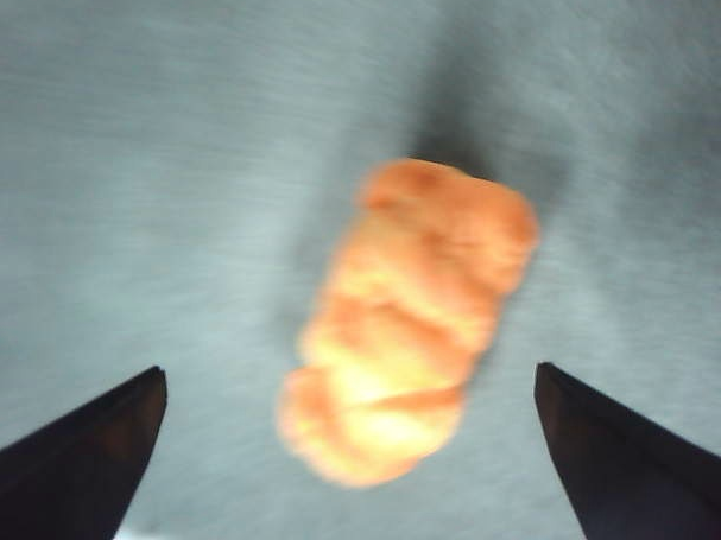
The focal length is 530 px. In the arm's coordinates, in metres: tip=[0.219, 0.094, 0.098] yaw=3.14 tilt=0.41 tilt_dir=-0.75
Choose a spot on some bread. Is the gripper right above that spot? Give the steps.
Bread: pixel (405, 319)
Spot straight below the gripper: (390, 343)
Offset right in the picture ≈ 0.004 m
Offset up in the picture ≈ 0.007 m
Picture right, in the arm's axes = (cos(yaw), sin(yaw)) = (cos(3.14), sin(3.14)) = (-1.000, 0.002)
Picture up, in the arm's axes = (-sin(yaw), cos(yaw)) = (-0.002, -1.000)
Move = offset right × picture right + offset up × picture up = 0.004 × (-1.000, 0.002) + 0.007 × (-0.002, -1.000) = (-0.004, -0.007) m
New position = tip + move = (0.219, 0.094) + (-0.004, -0.007) = (0.215, 0.087) m
Length of the move = √((-0.004)² + (-0.007)²) = 0.008 m
Lined up (within 0.02 m)? 0.008 < 0.02, so yes
